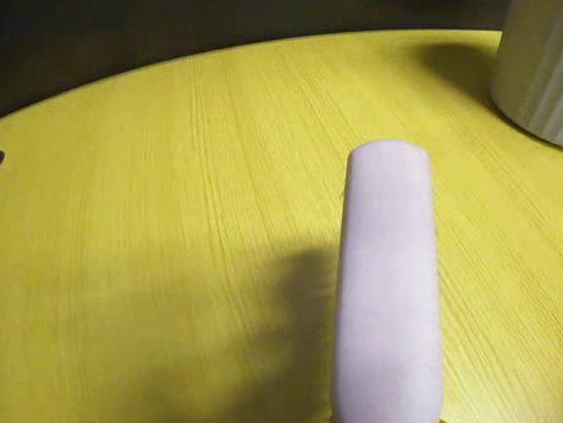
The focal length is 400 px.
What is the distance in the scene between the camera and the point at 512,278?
219 mm

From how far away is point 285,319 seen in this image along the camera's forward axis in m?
0.219

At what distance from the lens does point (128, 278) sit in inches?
9.79

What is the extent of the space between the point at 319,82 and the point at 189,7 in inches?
7.61

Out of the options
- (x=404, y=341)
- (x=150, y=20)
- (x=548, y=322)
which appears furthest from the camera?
(x=150, y=20)

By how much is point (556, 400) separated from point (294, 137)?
29.6cm

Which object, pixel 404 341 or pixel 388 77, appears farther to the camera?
pixel 388 77

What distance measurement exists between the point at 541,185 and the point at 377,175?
0.736 feet

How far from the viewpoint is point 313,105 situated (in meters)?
0.360

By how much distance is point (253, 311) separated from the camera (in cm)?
22.5

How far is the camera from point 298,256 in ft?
0.815

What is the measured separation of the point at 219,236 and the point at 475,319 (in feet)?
0.581

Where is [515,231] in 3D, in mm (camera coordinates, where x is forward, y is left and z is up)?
(244, -167, -14)

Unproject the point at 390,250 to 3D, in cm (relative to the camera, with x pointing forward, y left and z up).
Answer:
(12.1, -3.5, -1.4)

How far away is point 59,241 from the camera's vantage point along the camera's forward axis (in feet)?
0.911

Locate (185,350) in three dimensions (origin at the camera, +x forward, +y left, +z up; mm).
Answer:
(211, 60, -88)

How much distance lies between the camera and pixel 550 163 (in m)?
0.292

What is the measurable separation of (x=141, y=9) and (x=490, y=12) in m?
0.479

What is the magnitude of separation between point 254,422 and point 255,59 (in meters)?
0.420

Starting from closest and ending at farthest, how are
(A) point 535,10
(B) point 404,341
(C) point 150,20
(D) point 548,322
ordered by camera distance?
(B) point 404,341
(D) point 548,322
(A) point 535,10
(C) point 150,20

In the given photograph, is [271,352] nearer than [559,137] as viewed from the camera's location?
Yes

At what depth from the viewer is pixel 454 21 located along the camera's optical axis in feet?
1.550

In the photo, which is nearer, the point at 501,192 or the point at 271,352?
the point at 271,352
